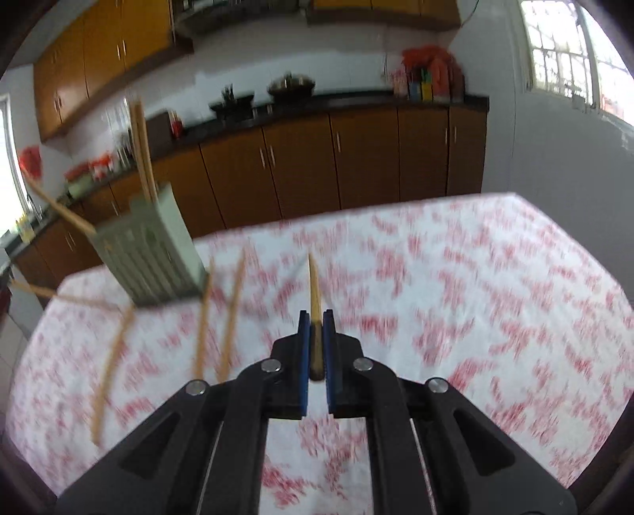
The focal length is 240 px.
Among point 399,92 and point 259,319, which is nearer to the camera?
point 259,319

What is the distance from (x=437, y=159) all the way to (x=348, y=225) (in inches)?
54.64

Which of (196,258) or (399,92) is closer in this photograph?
(196,258)

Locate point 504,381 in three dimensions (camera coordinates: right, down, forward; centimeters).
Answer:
(17.1, 11.2, 15.0)

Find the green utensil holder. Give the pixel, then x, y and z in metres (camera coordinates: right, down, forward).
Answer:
(153,254), at (-0.199, -0.005, 0.249)

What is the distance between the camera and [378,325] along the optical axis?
0.234 m

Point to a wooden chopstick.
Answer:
(314, 285)

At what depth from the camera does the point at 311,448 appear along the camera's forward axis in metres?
0.146

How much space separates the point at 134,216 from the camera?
213 mm

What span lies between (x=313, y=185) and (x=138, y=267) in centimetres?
127.2

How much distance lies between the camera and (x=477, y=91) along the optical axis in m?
1.174

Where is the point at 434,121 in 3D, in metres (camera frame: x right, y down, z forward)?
(0.743, -0.867, 1.226)

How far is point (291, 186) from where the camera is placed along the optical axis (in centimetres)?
141.2

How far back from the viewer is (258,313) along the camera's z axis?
0.270m

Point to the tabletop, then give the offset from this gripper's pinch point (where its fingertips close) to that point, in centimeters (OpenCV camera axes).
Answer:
(476, 277), offset (20.0, -1.2, 12.9)

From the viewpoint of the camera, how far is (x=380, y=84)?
1524 millimetres

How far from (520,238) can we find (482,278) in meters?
0.155

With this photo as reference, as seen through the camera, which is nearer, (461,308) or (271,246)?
(461,308)

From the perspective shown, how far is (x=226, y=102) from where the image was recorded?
3.797 feet

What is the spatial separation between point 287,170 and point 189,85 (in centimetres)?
115.6
